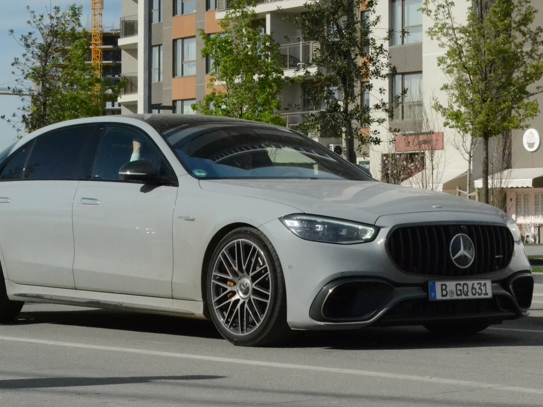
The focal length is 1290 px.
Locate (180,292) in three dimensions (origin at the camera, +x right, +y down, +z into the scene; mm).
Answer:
(-625, 616, 8942)

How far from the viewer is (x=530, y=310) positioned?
1208 centimetres

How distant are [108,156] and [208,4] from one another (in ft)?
167

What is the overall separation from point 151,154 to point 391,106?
27.2 metres

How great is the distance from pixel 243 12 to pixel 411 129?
848 centimetres

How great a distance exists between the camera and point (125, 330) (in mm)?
9994

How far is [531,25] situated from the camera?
45624mm

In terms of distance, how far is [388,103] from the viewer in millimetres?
36221

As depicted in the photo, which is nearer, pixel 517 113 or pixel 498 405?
pixel 498 405

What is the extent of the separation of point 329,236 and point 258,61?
3617 cm

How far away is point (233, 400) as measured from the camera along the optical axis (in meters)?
6.41

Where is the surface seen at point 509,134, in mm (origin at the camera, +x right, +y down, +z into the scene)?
(8269, -2404, 44959)

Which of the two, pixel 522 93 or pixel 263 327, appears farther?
pixel 522 93

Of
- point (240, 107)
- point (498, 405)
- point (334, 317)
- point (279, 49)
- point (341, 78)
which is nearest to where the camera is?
point (498, 405)

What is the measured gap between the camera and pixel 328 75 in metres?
33.2

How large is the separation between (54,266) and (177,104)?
5250 centimetres

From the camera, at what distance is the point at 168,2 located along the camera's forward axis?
62843 millimetres

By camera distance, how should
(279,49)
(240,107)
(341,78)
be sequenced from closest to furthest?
1. (341,78)
2. (240,107)
3. (279,49)

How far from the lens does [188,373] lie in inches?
292

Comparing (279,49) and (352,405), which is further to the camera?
(279,49)

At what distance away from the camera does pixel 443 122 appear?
147 ft

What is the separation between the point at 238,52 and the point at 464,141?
812 centimetres

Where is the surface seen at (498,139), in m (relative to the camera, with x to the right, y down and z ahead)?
(8.10, -2.28, 46.21)
